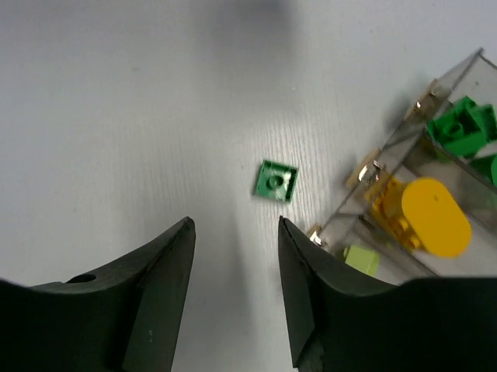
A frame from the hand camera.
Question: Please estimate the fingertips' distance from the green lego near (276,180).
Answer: ~127 mm

